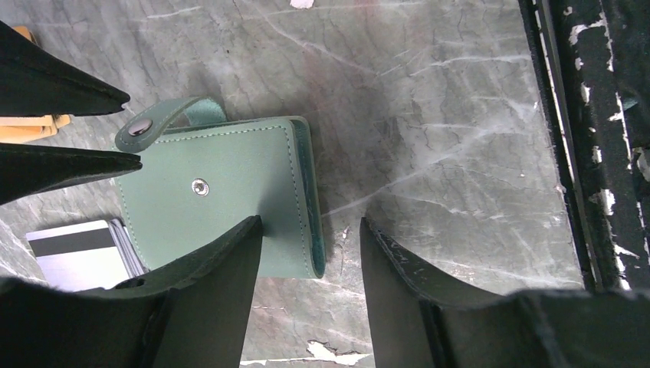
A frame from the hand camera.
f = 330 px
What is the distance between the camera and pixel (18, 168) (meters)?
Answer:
0.08 m.
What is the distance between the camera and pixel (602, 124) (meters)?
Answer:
0.11 m.
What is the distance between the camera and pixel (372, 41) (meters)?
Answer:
0.13 m.
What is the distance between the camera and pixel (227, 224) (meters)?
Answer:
0.16 m.
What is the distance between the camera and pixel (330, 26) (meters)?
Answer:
0.13 m.
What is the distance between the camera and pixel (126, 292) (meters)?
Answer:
0.06 m.
